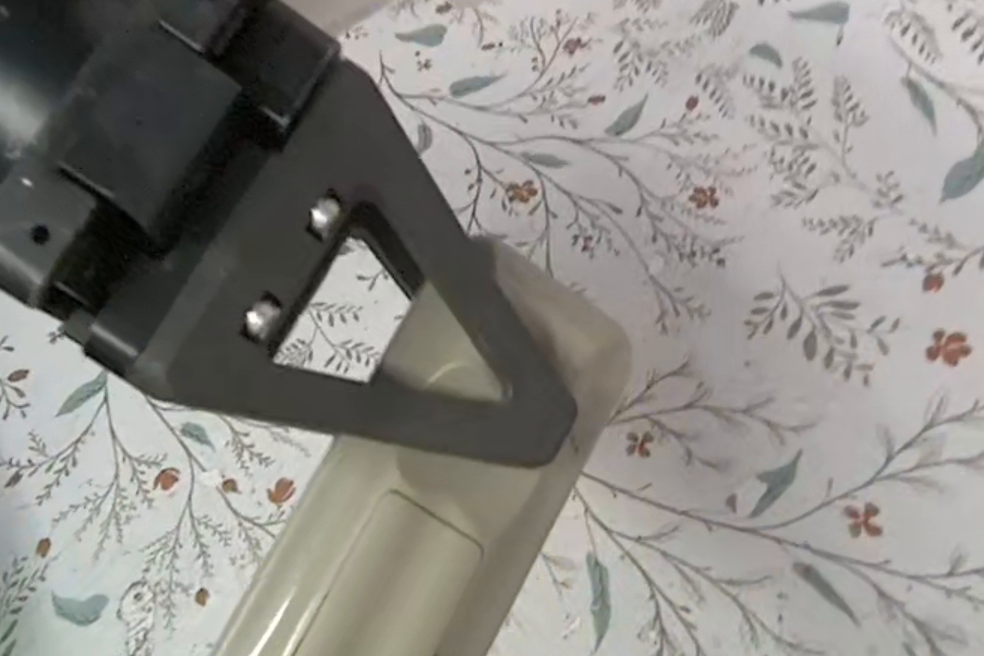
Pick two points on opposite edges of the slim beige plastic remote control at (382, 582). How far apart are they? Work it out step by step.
Actual span ≈ 4.7 cm
Edge pixels: (284, 526), (491, 644)
Apparent span = √((491 − 284)² + (644 − 526)²) = 238 px
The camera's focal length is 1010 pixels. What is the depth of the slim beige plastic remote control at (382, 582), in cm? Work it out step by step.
Depth = focal length × actual span / apparent span = 1010 × 4.7 / 238 = 19.9 cm
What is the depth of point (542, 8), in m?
0.58
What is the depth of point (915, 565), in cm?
34.3
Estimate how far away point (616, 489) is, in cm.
38.6
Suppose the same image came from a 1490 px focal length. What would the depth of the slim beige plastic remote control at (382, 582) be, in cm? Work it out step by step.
Depth = focal length × actual span / apparent span = 1490 × 4.7 / 238 = 29.4 cm
